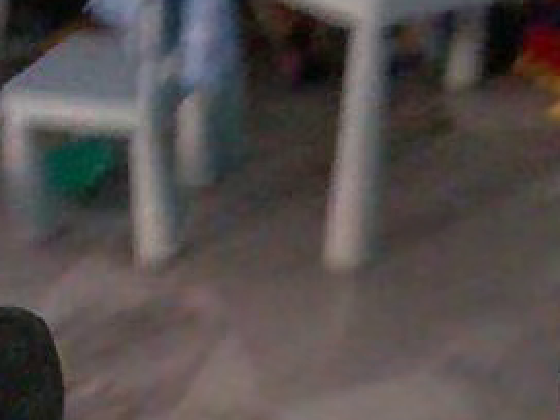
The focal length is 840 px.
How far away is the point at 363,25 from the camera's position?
1275 millimetres

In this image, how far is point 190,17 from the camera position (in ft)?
4.193

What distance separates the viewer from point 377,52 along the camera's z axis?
1.277 meters

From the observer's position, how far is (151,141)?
134.0cm

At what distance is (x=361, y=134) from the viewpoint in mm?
1322

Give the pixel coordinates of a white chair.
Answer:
(106, 83)
